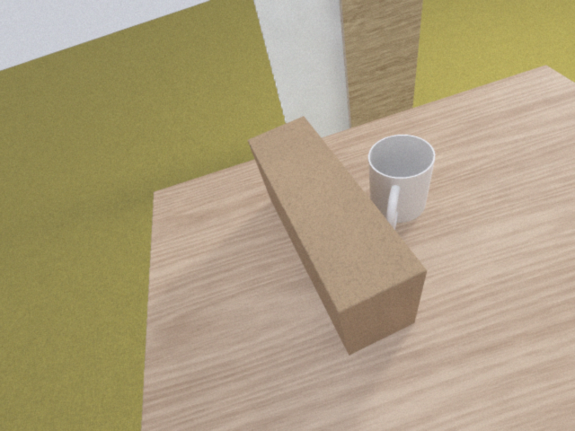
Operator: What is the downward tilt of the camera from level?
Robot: 50°
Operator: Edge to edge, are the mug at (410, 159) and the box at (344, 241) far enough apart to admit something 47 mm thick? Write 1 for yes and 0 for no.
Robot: 0
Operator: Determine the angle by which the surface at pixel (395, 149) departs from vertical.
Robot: 0°
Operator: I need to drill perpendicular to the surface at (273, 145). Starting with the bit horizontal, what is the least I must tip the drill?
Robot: 90°
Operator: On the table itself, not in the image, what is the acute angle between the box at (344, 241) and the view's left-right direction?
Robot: 68°
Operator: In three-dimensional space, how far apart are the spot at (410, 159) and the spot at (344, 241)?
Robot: 203 mm
